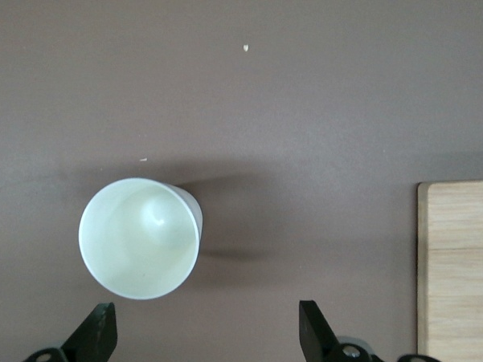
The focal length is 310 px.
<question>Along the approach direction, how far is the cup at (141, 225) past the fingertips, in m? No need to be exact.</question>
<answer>About 0.11 m.</answer>
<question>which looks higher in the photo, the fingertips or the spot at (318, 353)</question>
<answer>The fingertips.</answer>
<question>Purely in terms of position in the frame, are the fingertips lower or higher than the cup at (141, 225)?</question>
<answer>Lower.</answer>
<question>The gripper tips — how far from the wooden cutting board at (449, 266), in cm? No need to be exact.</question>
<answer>About 20 cm.</answer>
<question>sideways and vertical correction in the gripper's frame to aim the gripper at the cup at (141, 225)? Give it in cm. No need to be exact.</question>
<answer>6 cm to the left; 2 cm up.</answer>
